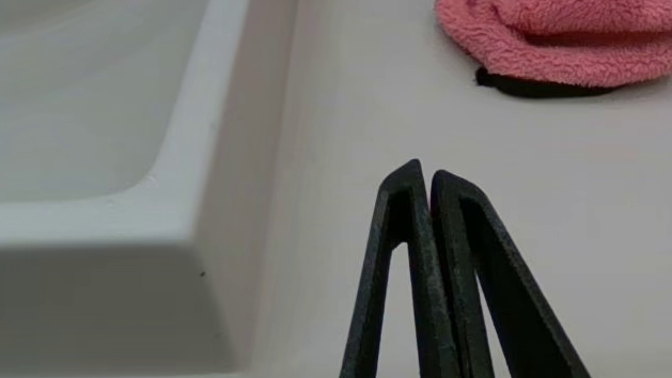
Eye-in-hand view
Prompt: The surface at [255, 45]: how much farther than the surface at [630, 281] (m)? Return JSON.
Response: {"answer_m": 0.047}

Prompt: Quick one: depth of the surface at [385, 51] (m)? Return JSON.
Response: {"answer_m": 0.327}

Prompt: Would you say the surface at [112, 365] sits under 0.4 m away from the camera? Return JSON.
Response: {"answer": true}

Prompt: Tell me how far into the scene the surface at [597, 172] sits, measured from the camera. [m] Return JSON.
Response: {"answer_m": 0.260}

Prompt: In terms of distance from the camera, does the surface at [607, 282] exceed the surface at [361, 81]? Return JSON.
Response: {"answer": false}

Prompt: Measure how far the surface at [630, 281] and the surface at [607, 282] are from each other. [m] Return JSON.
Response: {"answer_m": 0.008}

